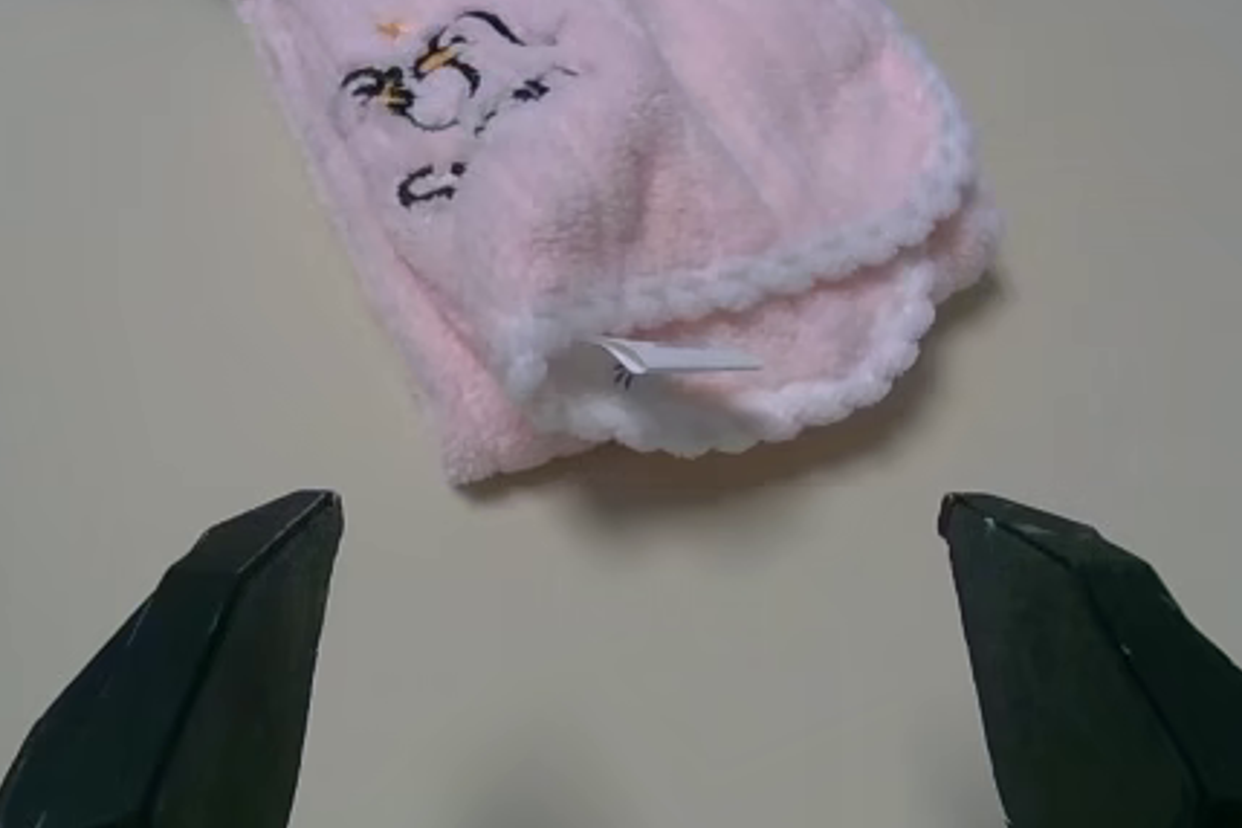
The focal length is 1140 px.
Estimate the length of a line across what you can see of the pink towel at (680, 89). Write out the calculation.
Actual size ≈ 13.1 cm
Endpoints: (346, 239), (879, 1)
Size in pixels = √((879 - 346)² + (239 - 1)²) = 584 px
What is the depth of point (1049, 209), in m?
0.255
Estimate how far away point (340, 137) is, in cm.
23.6
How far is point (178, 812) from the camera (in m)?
0.083
